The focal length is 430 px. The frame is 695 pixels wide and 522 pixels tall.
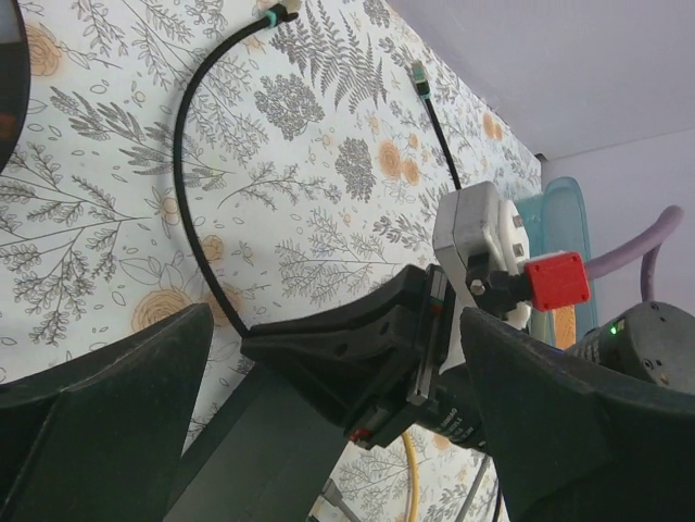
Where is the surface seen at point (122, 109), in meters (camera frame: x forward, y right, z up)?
(0.248, -0.128, 0.091)

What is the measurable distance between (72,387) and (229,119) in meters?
0.26

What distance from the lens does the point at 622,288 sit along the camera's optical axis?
2.518 ft

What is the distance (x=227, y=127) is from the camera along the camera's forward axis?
0.30m

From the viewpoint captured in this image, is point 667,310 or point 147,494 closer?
point 147,494

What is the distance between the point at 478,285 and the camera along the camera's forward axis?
157mm

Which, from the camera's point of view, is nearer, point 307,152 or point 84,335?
point 84,335

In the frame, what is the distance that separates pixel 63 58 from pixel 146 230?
0.10 m

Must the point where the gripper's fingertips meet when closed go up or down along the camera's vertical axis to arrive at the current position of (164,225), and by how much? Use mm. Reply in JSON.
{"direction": "up", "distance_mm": 42}

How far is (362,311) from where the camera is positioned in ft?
0.78

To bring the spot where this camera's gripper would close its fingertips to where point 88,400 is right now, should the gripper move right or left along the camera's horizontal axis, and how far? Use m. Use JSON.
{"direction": "left", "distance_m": 0.045}

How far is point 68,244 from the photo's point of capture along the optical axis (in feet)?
0.73

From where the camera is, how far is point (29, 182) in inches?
8.36

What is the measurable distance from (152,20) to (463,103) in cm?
44.5

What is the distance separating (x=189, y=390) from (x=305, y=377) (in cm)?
13.7

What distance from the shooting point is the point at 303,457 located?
0.989 feet

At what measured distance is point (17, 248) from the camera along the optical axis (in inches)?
8.15

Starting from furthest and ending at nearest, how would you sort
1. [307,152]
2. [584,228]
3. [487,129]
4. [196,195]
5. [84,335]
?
[584,228]
[487,129]
[307,152]
[196,195]
[84,335]

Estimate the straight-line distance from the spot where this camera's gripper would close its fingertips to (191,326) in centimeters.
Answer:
4.8

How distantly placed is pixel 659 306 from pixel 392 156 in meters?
0.31

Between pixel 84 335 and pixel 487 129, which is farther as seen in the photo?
pixel 487 129

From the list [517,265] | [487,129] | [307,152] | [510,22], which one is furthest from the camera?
[487,129]

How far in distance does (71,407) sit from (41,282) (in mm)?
176

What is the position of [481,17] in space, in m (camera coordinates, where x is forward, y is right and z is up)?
(0.505, 0.171, 0.295)

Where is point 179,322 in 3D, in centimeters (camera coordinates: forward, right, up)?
(12.4, -4.6, -1.7)

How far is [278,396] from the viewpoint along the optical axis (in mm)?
288

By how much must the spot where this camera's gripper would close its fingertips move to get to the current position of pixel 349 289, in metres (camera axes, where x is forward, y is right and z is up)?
(0.239, 0.011, -0.005)
